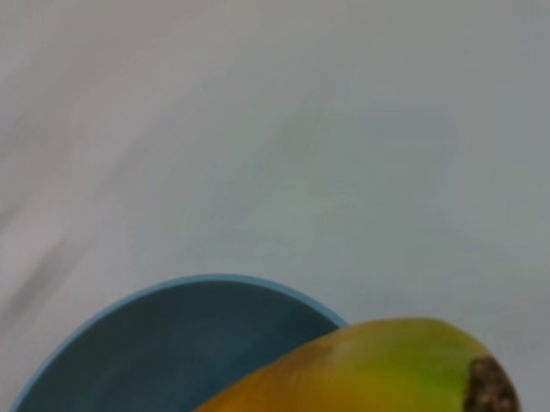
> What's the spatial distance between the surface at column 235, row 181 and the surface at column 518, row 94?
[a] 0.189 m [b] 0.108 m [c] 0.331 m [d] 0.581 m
[a] 0.189 m
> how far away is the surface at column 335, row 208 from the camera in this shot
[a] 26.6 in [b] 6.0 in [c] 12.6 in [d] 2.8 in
[c] 12.6 in
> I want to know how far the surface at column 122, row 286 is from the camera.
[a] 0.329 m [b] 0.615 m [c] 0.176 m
[a] 0.329 m
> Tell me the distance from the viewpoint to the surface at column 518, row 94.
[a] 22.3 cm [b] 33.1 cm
[b] 33.1 cm
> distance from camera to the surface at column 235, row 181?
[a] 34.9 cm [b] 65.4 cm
[a] 34.9 cm
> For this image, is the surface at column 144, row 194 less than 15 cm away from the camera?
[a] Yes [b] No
[b] No
